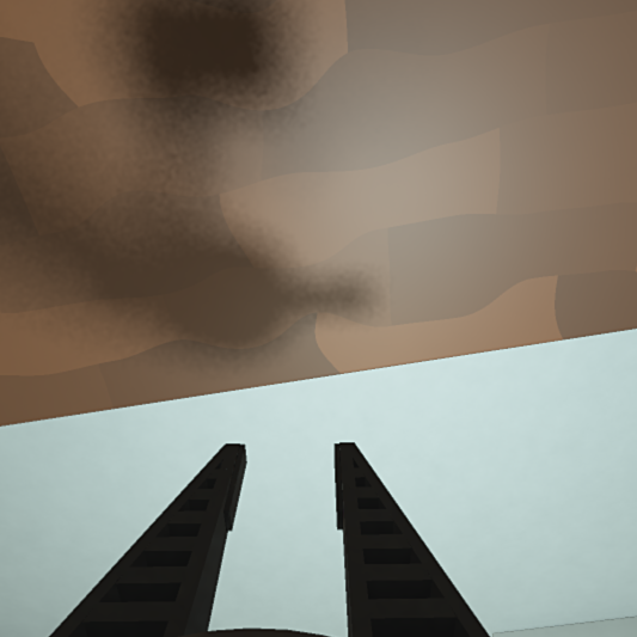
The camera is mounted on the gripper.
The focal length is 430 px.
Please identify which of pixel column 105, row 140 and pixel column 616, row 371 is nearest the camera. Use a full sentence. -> In the comparison between pixel column 105, row 140 and pixel column 616, row 371, the closer to the camera is pixel column 105, row 140.
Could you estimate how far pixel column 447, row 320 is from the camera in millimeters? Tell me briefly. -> Pixel column 447, row 320 sits 231 millimetres from the camera.
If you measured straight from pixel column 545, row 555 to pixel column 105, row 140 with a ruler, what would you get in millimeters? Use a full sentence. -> The distance separating pixel column 545, row 555 and pixel column 105, row 140 is roughly 1780 millimetres.
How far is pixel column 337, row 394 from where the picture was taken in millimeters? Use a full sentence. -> Measured from the camera, pixel column 337, row 394 is 1202 millimetres away.
